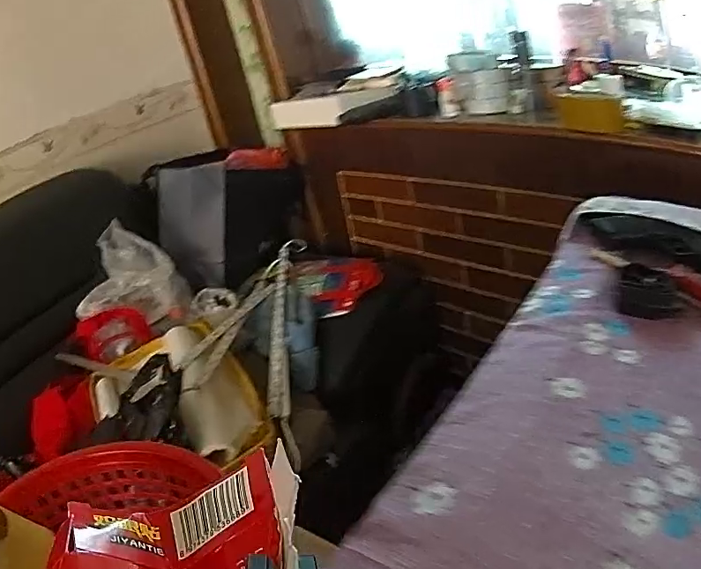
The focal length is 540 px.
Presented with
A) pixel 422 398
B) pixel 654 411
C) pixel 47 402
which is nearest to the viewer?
pixel 654 411

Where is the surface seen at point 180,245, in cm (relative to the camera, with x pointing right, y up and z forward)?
(-35.1, 9.2, 110.2)

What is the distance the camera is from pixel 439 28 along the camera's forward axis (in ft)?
3.427

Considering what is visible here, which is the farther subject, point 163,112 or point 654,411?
point 163,112

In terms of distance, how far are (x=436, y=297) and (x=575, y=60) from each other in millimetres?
558

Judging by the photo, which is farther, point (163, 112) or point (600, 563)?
point (163, 112)

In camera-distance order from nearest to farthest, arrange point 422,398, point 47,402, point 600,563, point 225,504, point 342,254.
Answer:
1. point 225,504
2. point 600,563
3. point 47,402
4. point 422,398
5. point 342,254

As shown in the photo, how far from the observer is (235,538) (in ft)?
0.395

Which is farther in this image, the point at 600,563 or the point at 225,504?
the point at 600,563

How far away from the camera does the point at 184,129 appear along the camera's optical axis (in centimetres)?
153.3

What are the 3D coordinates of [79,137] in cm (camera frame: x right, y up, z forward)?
(-68.5, 43.0, 128.2)

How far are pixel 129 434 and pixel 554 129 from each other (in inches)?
30.41

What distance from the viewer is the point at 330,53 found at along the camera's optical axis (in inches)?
48.44

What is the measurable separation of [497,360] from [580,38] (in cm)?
72.8

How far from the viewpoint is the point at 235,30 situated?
1307mm

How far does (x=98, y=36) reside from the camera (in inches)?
49.84

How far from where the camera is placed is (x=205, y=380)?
78.1 cm

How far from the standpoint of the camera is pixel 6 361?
0.904 m

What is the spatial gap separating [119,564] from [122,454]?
21.2 cm

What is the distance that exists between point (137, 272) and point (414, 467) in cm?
80.6

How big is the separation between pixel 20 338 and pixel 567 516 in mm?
1032

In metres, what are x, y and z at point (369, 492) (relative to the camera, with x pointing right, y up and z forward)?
(0.038, -0.362, 0.901)

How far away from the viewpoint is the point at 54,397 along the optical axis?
897mm
